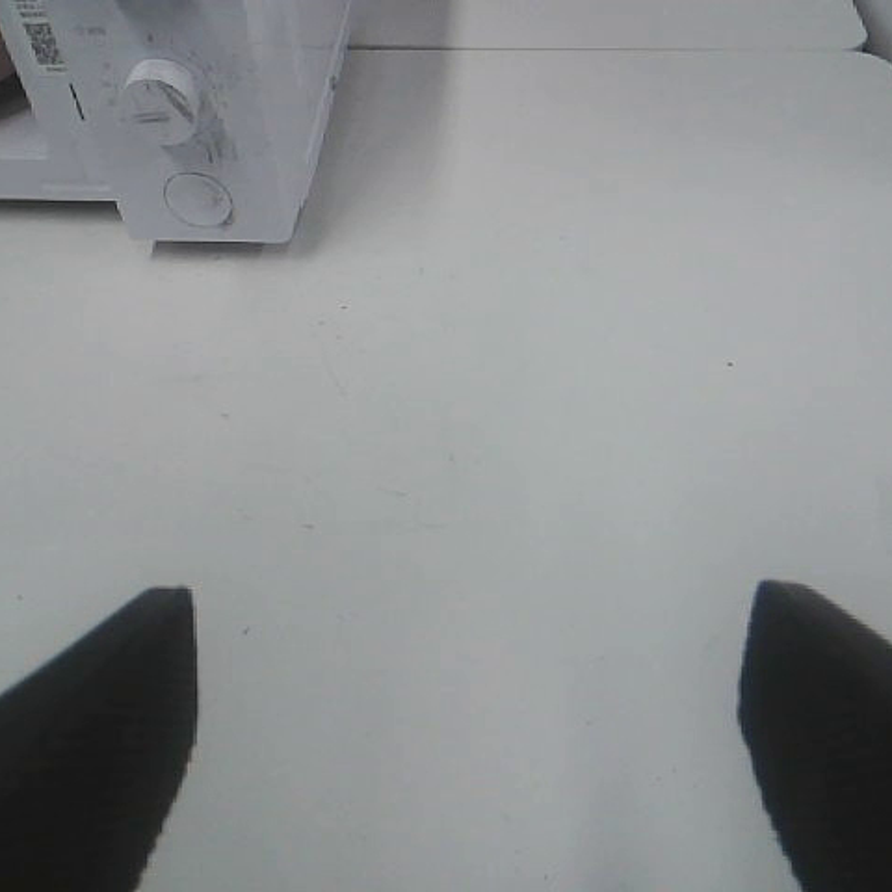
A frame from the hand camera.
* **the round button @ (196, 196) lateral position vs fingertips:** Left by 14 cm.
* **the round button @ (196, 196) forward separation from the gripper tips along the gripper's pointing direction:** 41 cm.
